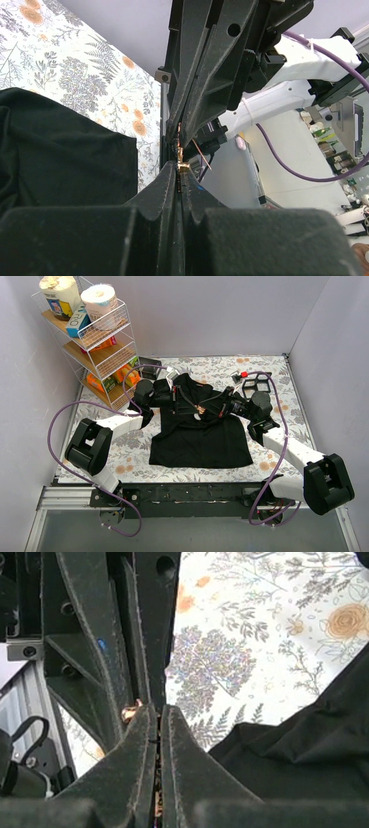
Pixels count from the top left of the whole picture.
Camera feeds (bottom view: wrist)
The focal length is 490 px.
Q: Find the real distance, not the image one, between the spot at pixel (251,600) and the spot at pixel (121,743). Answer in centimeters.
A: 46.9 centimeters
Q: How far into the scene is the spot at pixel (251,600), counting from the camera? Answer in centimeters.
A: 55.6 centimeters
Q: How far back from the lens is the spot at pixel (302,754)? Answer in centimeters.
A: 38.9 centimeters
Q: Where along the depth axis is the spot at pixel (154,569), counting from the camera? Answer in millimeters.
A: 181 millimeters
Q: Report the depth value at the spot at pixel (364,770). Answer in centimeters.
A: 34.5 centimeters
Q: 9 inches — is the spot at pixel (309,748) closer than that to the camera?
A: No
